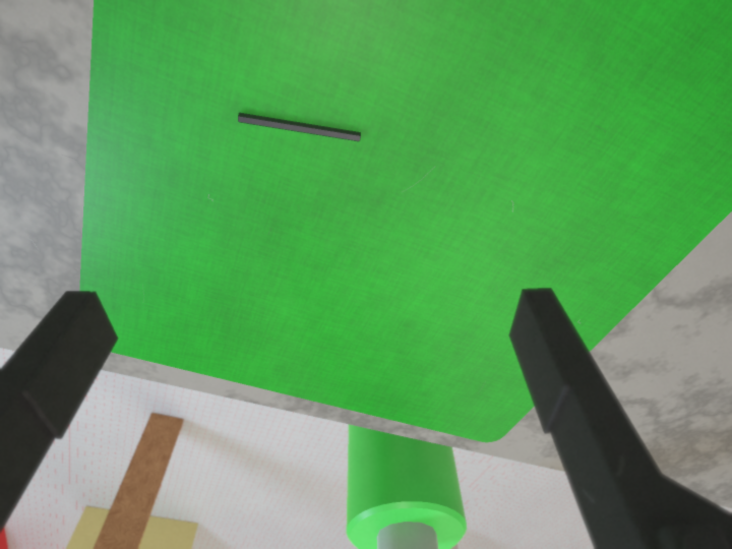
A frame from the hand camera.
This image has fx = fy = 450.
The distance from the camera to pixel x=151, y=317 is 23.0 cm.
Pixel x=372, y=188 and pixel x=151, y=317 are 13.2 cm apart.
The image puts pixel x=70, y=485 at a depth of 187.8 cm.
